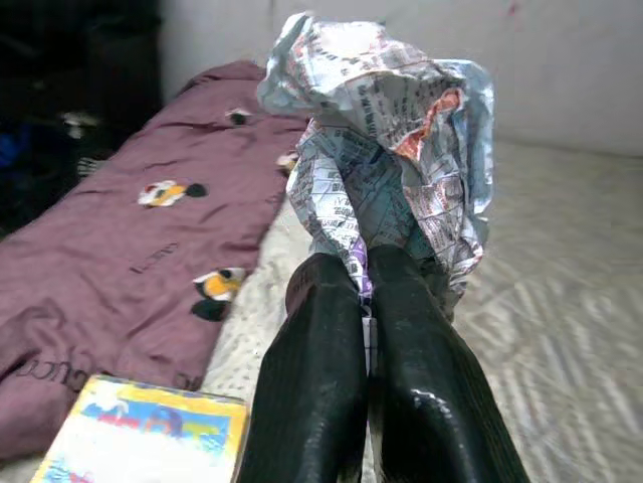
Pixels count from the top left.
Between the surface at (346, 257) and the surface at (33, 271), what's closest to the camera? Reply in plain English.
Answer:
The surface at (346, 257) is nearer.
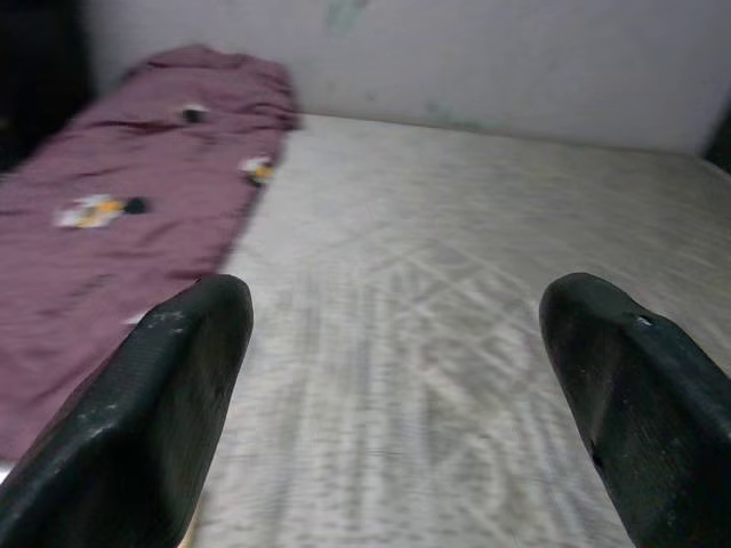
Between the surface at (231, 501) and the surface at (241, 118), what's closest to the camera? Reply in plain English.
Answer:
The surface at (231, 501) is nearer.
